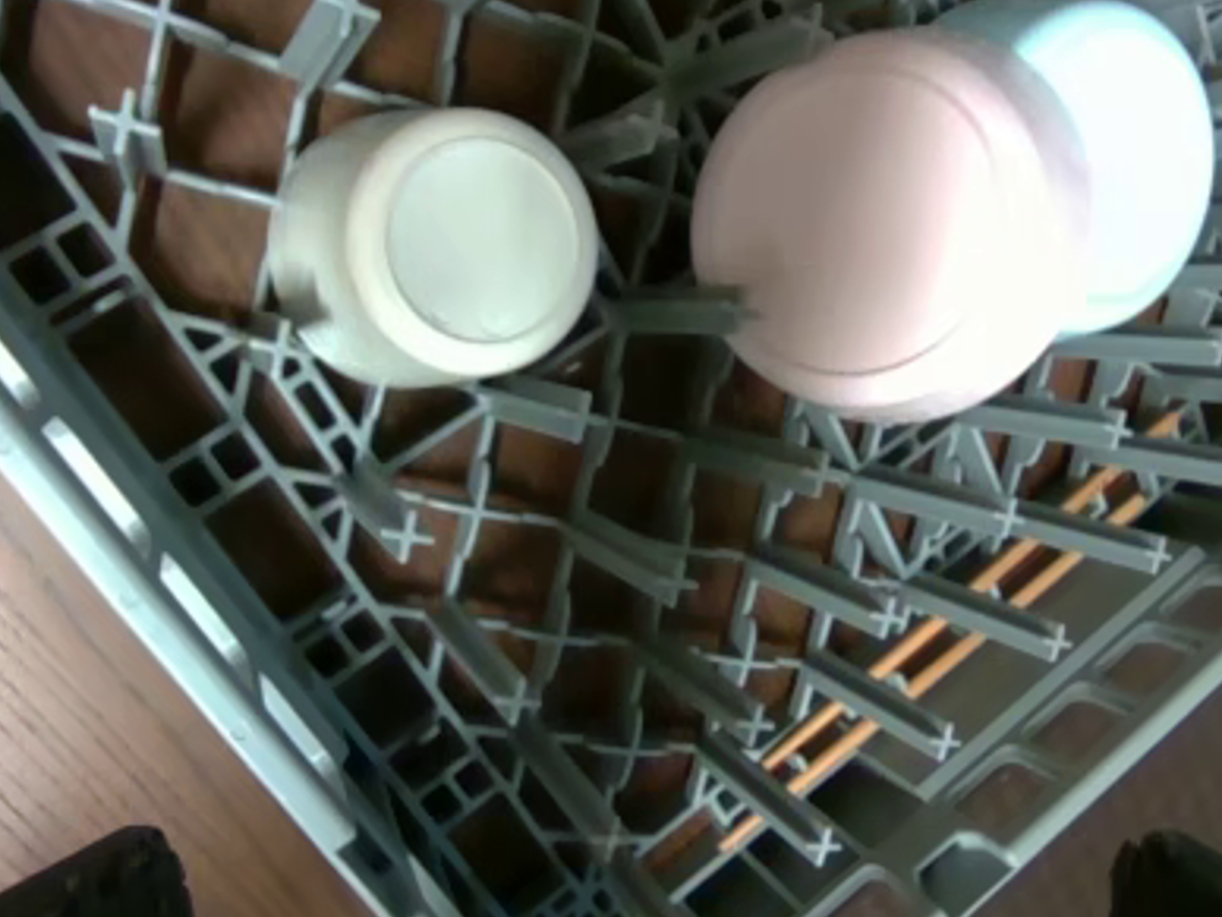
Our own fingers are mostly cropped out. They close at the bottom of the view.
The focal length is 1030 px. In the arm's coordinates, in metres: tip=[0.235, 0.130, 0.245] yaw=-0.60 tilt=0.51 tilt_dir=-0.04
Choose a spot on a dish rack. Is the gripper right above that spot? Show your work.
Dish rack: at (678, 663)
Spot straight below the gripper: (290, 494)
Error right in the image ≈ 0.126 m
Error up in the image ≈ -0.064 m
Image right, in the arm's axes = (cos(yaw), sin(yaw)) = (cos(-0.60), sin(-0.60)) = (0.825, -0.565)
Image up, in the arm's axes = (-sin(yaw), cos(yaw)) = (0.565, 0.825)
Move = error right × image right + error up × image up = 0.126 × (0.825, -0.565) + (-0.064) × (0.565, 0.825) = (0.068, -0.124) m
New position = tip + move = (0.235, 0.130) + (0.068, -0.124) = (0.303, 0.006) m
Distance to move = √(0.068² + (-0.124)²) = 0.141 m
Lined up (within 0.02 m)? 0.141 ≥ 0.02, so no
